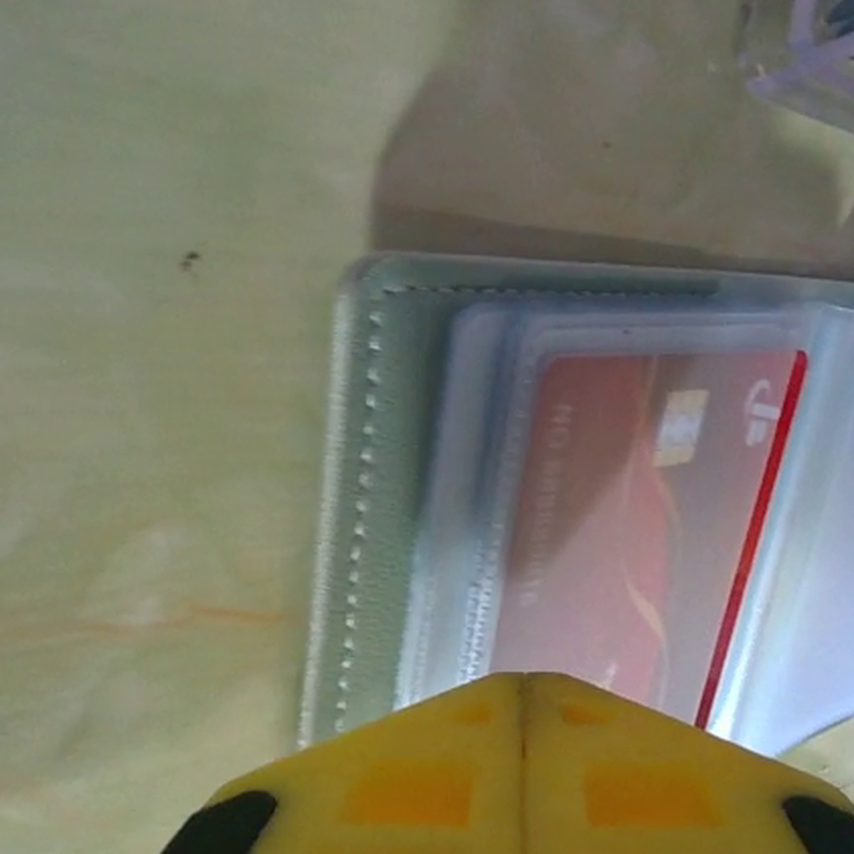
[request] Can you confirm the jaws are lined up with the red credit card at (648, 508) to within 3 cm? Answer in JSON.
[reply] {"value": true}
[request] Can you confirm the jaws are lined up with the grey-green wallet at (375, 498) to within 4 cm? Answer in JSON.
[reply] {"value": true}
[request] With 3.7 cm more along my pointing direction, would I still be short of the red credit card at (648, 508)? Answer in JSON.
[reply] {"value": false}
